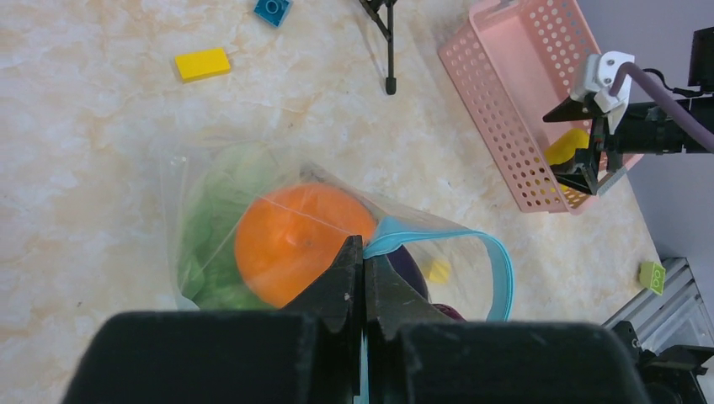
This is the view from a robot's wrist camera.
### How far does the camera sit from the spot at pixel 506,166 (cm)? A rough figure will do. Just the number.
51

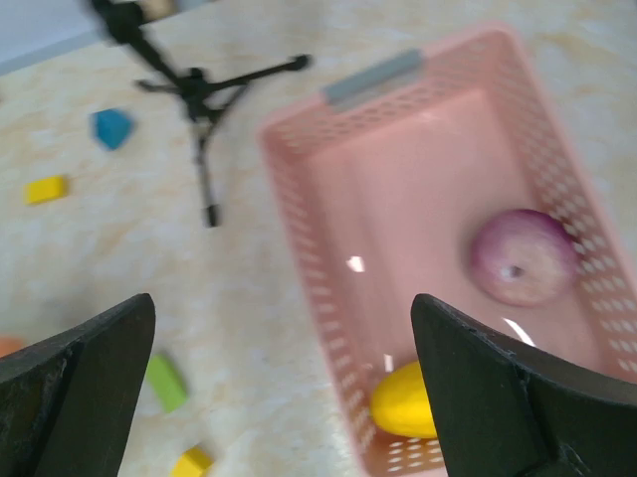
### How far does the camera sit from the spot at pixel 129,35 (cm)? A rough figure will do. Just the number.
29

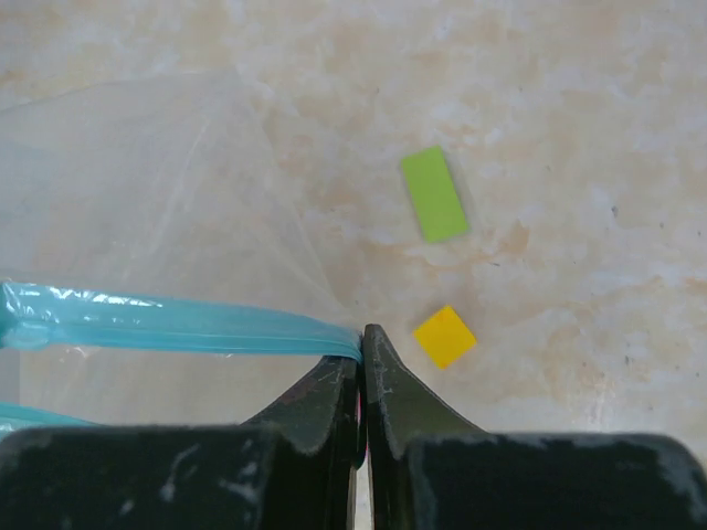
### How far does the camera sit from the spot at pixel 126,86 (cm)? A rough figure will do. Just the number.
36

